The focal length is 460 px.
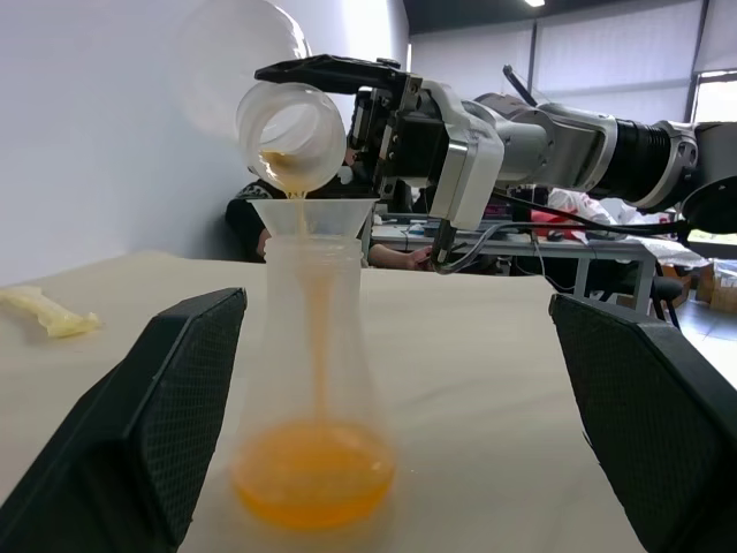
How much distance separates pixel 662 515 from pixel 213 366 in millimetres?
74

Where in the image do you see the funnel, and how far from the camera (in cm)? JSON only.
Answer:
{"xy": [314, 217], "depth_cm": 19.7}

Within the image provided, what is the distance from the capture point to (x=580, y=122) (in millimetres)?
313

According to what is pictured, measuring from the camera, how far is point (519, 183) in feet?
1.065

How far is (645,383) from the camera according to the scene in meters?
0.068

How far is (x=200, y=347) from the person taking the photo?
0.243 feet

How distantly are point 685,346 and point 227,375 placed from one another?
0.080m

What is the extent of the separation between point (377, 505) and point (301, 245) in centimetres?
13.6

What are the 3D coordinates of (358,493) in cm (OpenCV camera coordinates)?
(-0.3, 11.0, 22.8)

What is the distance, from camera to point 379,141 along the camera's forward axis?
10.05 inches

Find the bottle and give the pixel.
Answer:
(314,381)

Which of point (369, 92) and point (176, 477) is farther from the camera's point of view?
point (369, 92)

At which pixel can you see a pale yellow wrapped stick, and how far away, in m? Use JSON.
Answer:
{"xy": [46, 315], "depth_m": 0.488}

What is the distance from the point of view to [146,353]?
6.7 centimetres

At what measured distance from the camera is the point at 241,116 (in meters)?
0.218

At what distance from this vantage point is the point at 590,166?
32.3 cm

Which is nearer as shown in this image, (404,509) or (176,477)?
(176,477)

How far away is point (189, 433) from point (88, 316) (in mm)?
495

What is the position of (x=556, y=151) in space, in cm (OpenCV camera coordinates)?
(13.4, -8.8, 31.5)

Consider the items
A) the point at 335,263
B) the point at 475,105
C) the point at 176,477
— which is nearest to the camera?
the point at 176,477

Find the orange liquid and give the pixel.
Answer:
(314,472)
